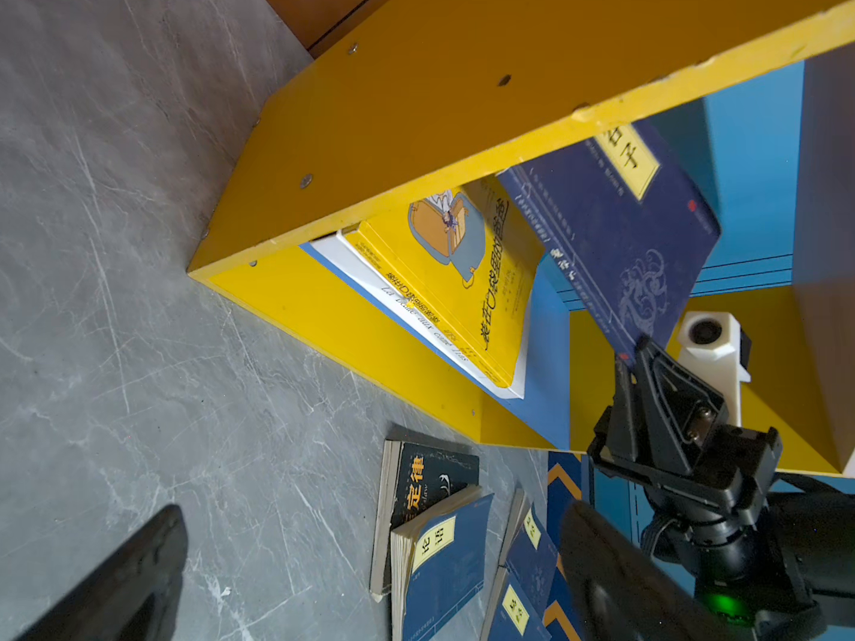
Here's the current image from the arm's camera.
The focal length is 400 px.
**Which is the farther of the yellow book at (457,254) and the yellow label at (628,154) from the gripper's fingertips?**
yellow label

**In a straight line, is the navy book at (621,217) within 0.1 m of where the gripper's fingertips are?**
No

